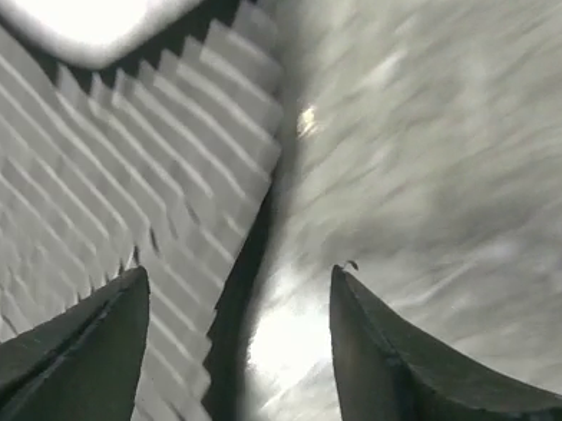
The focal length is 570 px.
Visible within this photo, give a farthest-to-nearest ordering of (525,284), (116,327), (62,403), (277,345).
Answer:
(277,345) → (525,284) → (116,327) → (62,403)

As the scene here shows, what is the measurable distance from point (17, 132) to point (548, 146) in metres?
0.195

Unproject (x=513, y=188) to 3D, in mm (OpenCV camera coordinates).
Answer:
(70, -7, 172)

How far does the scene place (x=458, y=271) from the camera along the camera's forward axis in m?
0.181

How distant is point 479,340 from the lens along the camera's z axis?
0.596ft

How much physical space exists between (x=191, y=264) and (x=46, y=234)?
67 millimetres

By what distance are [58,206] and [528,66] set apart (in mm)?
177

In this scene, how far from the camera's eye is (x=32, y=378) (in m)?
0.077

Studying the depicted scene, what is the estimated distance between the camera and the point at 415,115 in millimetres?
178

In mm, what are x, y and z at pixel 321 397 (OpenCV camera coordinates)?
(14, 67, 200)

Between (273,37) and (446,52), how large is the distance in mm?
56

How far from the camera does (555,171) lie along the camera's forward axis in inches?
6.63

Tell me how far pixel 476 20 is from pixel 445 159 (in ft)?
0.137

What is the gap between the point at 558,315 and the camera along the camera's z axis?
0.174 meters

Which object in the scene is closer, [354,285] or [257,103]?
[354,285]

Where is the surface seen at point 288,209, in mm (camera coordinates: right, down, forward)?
(3, 0, 194)

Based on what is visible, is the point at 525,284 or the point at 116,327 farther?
the point at 525,284

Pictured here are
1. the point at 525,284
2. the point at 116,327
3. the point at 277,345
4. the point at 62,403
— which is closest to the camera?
the point at 62,403

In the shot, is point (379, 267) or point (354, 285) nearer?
point (354, 285)

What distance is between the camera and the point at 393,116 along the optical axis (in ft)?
0.590

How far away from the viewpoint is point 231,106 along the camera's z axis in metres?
0.195

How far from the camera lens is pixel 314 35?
183 millimetres

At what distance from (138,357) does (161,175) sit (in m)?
0.087
